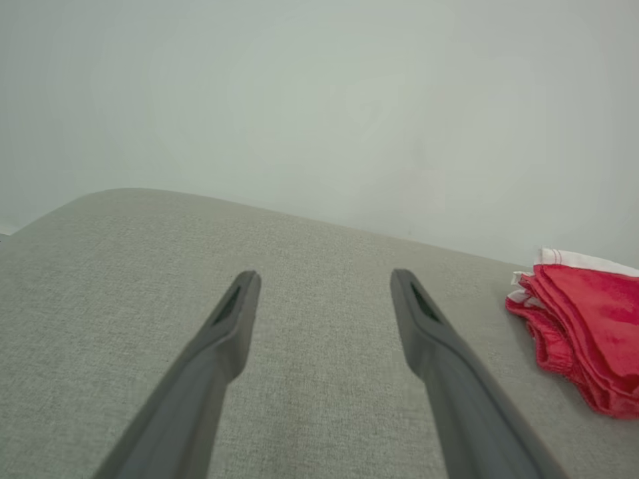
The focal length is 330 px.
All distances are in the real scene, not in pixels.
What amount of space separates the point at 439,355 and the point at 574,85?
0.66 metres

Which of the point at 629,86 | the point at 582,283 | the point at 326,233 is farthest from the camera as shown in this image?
the point at 629,86

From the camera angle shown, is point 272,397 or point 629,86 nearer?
point 272,397

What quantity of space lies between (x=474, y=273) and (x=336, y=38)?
0.41m

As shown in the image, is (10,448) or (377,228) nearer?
(10,448)

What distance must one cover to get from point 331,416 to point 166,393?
0.485ft

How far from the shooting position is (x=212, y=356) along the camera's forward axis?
7.2 cm

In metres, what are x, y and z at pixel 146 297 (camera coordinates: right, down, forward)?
(-0.131, 0.043, 0.241)

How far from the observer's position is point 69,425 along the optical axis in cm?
15.6

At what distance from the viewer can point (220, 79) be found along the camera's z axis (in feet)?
1.78

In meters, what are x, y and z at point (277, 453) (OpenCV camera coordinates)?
(-0.022, 0.112, 0.163)

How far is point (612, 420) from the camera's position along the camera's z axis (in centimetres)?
22.0

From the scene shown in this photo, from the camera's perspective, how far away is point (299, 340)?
22.9cm

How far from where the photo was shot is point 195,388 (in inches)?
2.54

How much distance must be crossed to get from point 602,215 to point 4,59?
3.722ft

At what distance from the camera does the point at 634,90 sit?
20.59 inches

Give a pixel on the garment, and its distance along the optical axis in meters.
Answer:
[611, 332], 0.231 meters

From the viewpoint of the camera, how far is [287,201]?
24.92 inches
